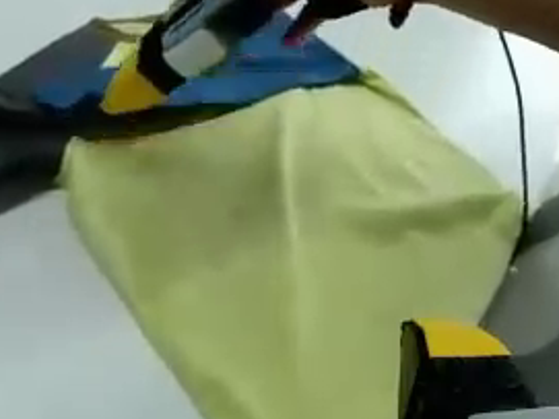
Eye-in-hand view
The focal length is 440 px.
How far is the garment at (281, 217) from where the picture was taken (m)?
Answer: 0.297 meters
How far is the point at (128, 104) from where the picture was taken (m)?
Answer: 0.253 meters
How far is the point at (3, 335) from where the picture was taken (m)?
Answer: 0.187 meters
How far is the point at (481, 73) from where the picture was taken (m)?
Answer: 0.600 meters
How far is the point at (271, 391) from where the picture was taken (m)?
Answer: 0.221 meters
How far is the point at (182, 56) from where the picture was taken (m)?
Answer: 0.224 meters
